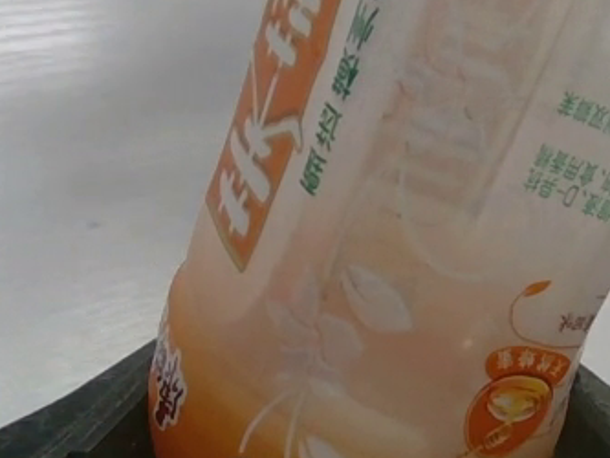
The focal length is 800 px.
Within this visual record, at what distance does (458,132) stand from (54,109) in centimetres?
25.3

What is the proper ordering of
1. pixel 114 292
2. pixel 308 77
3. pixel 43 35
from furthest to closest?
pixel 114 292 → pixel 43 35 → pixel 308 77

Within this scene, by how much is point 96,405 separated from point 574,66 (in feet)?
0.242

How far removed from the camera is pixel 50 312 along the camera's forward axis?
317mm

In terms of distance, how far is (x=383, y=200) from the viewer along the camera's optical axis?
85mm

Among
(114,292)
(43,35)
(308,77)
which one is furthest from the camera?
(114,292)

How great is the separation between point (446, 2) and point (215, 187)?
0.040 meters

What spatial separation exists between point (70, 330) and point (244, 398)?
0.784 ft

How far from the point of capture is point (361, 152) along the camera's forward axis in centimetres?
8.5

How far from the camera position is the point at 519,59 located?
0.077m

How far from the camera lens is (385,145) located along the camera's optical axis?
83mm

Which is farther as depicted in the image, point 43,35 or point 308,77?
point 43,35

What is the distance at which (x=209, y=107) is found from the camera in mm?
324

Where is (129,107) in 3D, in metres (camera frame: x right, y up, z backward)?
(-0.066, 0.046, -0.315)

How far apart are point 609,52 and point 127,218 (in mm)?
264

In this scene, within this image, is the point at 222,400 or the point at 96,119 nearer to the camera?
the point at 222,400

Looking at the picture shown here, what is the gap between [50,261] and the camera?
314 mm

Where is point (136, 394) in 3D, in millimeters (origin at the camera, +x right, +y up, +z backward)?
(-23, -23, -113)

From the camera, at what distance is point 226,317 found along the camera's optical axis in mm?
97

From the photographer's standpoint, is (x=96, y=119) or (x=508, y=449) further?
(x=96, y=119)

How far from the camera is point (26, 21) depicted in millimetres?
300

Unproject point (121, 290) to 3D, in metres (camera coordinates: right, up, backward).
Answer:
(-0.072, -0.025, -0.324)

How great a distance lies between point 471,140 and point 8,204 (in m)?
0.258
